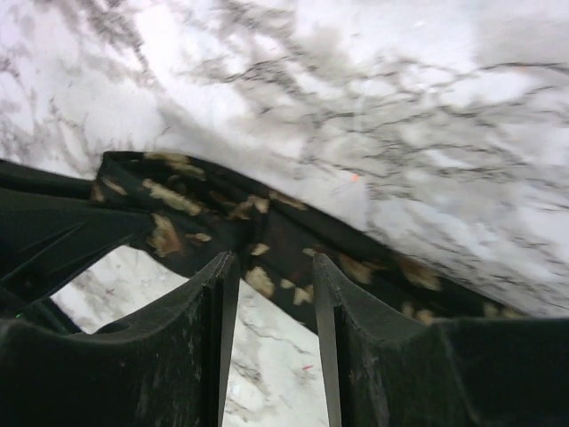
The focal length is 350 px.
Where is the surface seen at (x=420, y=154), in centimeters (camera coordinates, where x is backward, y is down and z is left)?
(-16.4, -2.9, -6.3)

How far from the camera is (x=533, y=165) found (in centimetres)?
14.2

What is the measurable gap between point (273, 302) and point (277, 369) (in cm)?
5.3

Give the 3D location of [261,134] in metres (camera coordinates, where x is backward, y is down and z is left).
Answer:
(-0.208, -0.048, 0.015)

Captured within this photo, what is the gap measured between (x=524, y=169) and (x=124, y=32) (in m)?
0.272

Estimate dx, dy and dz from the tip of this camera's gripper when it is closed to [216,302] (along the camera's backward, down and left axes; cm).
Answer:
(4.6, 0.6, 1.5)

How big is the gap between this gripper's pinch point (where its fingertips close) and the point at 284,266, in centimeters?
5.7

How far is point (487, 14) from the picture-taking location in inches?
5.55

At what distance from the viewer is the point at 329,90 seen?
0.182 meters

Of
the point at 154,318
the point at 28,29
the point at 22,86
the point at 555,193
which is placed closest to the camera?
the point at 154,318

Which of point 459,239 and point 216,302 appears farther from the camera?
point 459,239

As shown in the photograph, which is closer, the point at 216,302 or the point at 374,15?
the point at 216,302

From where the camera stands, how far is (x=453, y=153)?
0.515 feet

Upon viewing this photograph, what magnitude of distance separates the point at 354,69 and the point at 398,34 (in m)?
0.025

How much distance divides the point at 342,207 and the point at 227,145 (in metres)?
0.086

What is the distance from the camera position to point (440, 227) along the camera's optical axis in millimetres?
165

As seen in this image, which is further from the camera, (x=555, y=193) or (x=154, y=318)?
(x=555, y=193)

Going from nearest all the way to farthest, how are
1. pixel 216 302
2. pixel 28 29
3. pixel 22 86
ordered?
pixel 216 302 → pixel 28 29 → pixel 22 86

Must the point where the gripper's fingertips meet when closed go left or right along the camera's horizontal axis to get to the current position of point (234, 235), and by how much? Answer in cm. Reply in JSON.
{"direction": "left", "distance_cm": 2.4}

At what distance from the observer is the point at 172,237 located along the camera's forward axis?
0.203 metres

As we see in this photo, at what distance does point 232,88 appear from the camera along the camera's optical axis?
0.699ft

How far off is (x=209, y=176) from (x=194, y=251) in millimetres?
48

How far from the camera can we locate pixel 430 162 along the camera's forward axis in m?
0.163

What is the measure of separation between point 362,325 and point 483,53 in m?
0.134

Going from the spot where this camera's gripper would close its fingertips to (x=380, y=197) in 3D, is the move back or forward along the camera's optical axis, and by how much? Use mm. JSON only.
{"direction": "forward", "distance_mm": 29}

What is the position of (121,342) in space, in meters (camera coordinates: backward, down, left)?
(-0.049, 0.018, 0.023)

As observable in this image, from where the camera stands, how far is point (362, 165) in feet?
0.590
